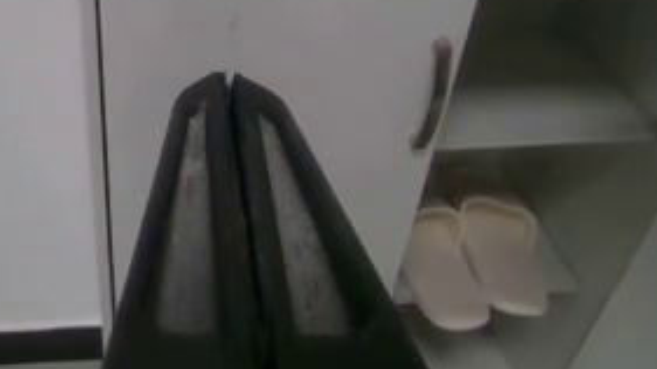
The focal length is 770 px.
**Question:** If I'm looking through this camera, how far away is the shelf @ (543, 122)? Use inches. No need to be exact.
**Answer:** 28 inches

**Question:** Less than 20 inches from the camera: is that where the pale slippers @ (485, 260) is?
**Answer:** no

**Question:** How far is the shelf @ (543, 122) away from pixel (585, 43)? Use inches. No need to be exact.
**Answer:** 5 inches

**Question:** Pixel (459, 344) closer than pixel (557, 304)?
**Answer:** no

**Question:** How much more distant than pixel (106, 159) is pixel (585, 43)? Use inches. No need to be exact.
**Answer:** 13 inches

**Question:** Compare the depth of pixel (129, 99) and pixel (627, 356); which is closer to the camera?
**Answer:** pixel (129, 99)

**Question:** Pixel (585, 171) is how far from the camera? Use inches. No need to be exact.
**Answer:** 32 inches

